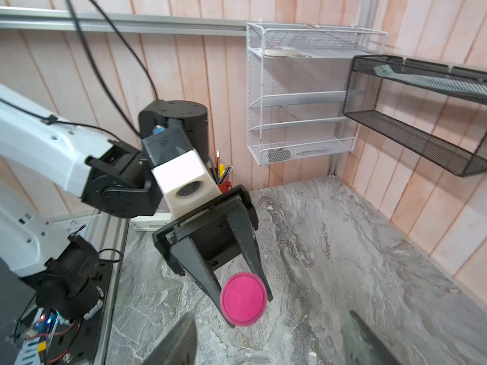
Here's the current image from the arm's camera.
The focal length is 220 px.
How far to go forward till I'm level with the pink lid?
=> 5.0 centimeters in the pointing direction.
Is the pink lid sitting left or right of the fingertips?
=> Left!
